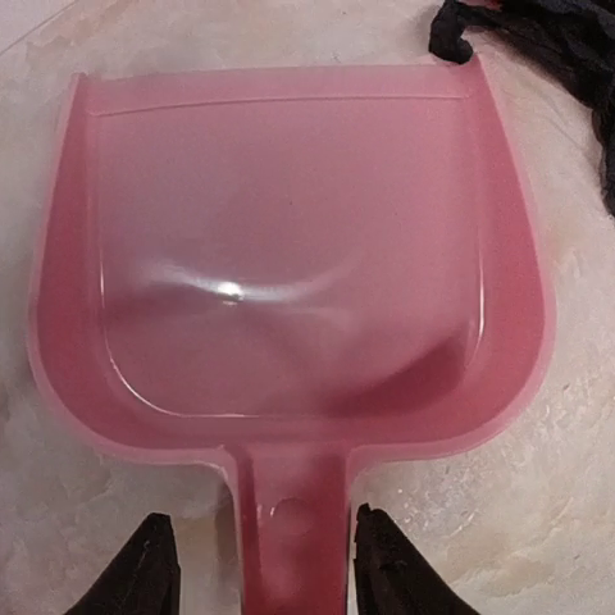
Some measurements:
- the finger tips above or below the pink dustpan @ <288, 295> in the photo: below
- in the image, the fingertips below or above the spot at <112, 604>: above
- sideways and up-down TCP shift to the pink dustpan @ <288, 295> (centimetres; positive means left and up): -0.8, 3.1
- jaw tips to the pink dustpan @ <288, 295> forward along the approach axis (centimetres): 6.1
